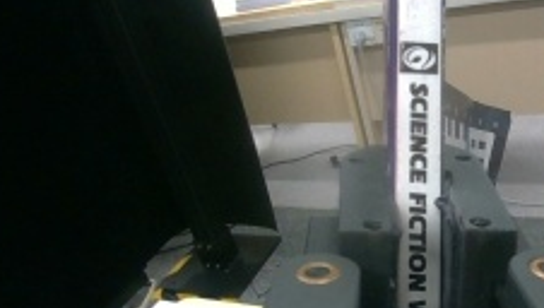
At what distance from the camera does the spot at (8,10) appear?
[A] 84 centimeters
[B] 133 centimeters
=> B
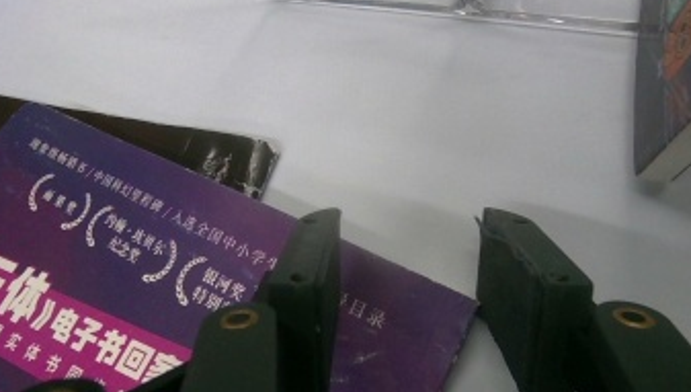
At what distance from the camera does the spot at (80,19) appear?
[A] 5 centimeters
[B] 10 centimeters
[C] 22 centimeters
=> C
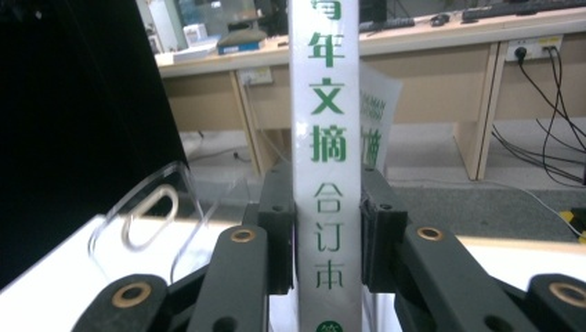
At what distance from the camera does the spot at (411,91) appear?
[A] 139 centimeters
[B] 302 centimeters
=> A
